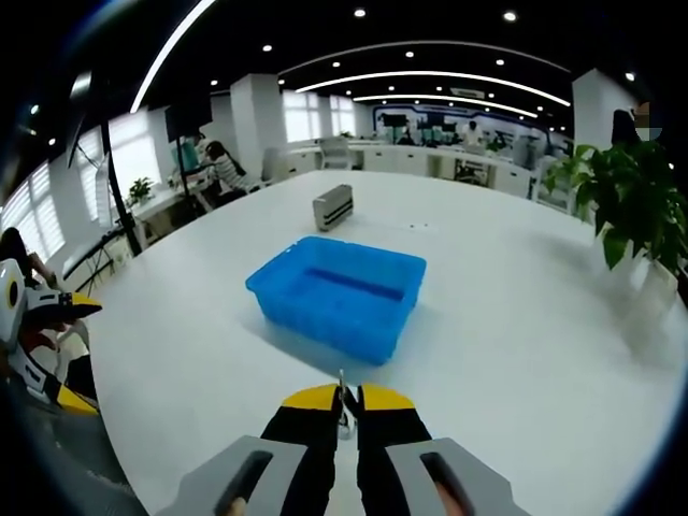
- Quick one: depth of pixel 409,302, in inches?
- About 7.5 inches from the camera.
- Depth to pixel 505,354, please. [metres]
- Roughly 0.184 metres.
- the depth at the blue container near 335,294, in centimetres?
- Close to 28.4 centimetres.
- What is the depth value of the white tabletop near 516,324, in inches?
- 8.4 inches.
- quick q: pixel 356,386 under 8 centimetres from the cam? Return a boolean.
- False
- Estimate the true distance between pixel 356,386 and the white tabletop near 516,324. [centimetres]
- Looks like 20.2 centimetres.
